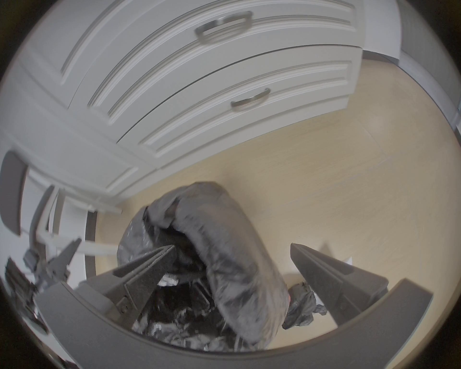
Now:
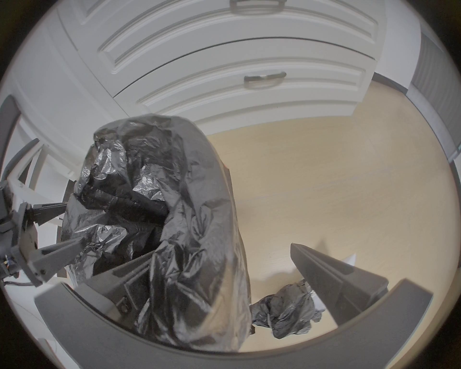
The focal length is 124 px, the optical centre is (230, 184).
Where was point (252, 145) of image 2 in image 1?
[251, 161]
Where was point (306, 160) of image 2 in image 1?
[304, 168]
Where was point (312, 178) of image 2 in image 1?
[310, 186]
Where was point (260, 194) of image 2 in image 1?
[264, 208]
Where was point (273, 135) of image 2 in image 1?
[269, 148]
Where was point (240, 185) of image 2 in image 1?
[245, 202]
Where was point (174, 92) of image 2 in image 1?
[171, 129]
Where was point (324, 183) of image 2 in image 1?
[323, 189]
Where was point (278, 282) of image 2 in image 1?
[287, 282]
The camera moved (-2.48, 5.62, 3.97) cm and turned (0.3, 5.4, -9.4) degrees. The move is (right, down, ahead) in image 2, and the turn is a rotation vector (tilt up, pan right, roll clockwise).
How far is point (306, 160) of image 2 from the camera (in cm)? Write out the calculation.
Match in image 1: (304, 168)
Lens distortion: too large to triangulate
Estimated depth ≈ 31.7 cm
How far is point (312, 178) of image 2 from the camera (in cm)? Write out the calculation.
Match in image 1: (310, 186)
Lens distortion: too large to triangulate
Estimated depth ≈ 29.3 cm
